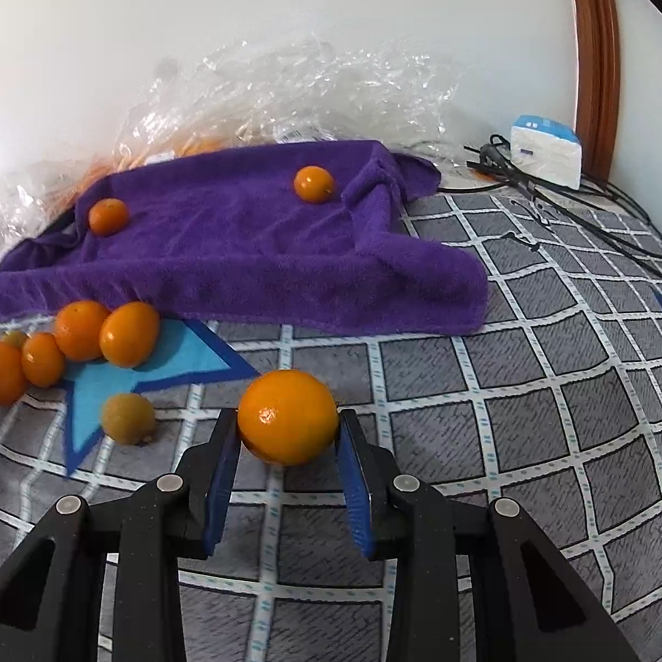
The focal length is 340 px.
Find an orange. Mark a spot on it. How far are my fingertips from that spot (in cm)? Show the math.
Where the fingertips would meet: at (290, 426), depth ≈ 12.9 cm
Orange: at (288, 416), depth ≈ 10.2 cm
Forward = object depth - fingertip depth = 10.2 - 12.9 = -2.7 cm
Right of the fingertips ≈ -0.1 cm
Down from the fingertips ≈ -1.1 cm
Distance = √(forward² + right² + down²) = √((-2.7)² + (-0.1)² + (-1.1)²) = 2.9 cm
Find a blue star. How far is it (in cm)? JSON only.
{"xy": [171, 357], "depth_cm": 17.7}
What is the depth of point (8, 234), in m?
0.328
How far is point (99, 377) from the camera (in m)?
0.175
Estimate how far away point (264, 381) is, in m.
0.112
